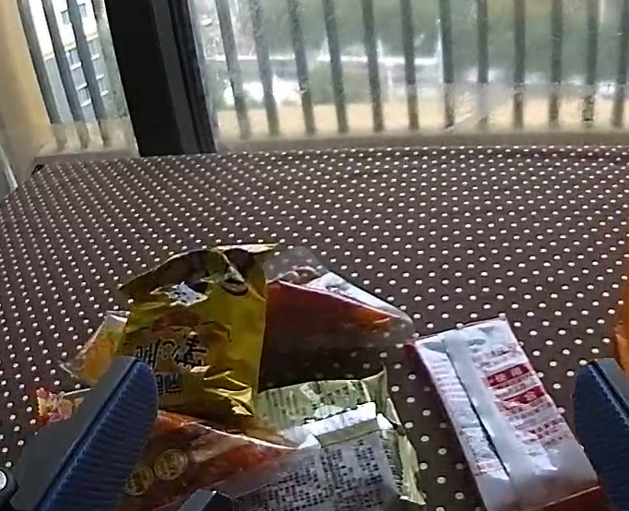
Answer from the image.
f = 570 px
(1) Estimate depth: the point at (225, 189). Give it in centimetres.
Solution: 47.6cm from the camera.
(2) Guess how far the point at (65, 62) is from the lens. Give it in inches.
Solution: It's 81.6in away.
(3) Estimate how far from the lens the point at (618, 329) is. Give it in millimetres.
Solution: The camera is 274mm from the point at (618, 329).
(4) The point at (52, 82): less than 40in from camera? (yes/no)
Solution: No.
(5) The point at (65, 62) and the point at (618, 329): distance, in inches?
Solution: Straight line: 90.6in.
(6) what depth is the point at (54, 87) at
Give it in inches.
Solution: The point at (54, 87) sits about 84.9in away.
